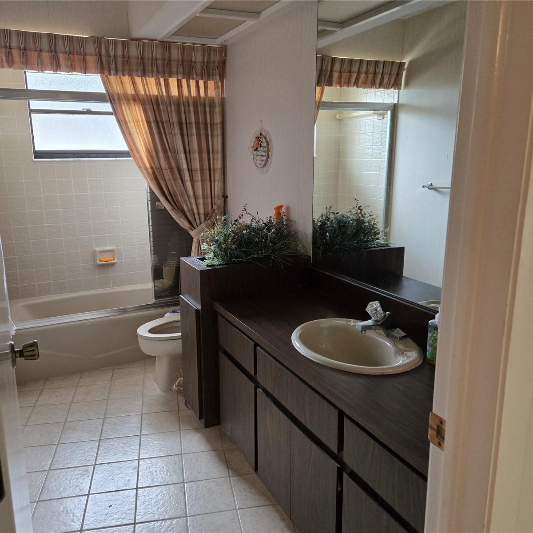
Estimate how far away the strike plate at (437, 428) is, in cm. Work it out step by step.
Endpoints: (432, 412), (443, 449)
Real span ≈ 6.7 cm
Span in the image = √((443 − 432)² + (449 − 412)²) = 39 px
Focal length ≈ 470 px
Distance from the camera = focal length × real span ÷ span in the image = 470 × 6.7 ÷ 39 = 80.7 cm
